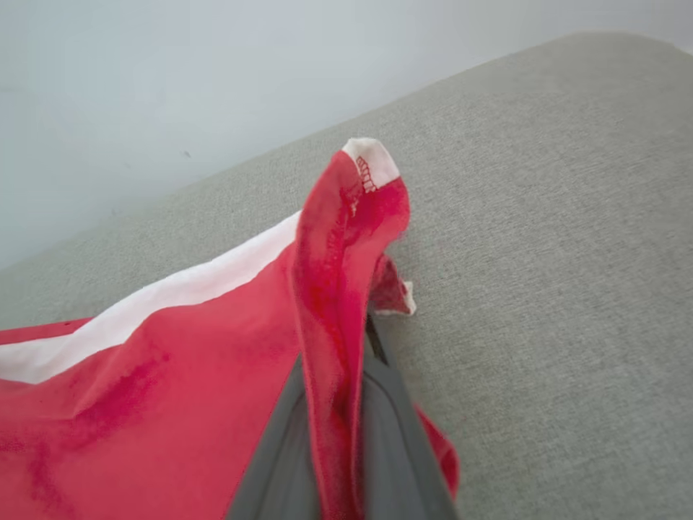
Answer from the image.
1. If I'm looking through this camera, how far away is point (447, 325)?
16.6 cm or so.
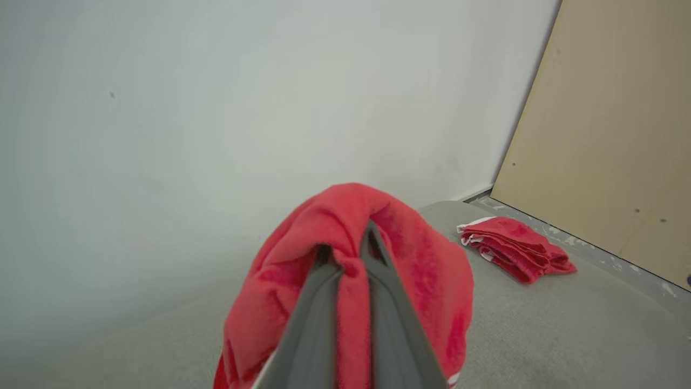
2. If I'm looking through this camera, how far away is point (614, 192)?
105.3 cm or so.
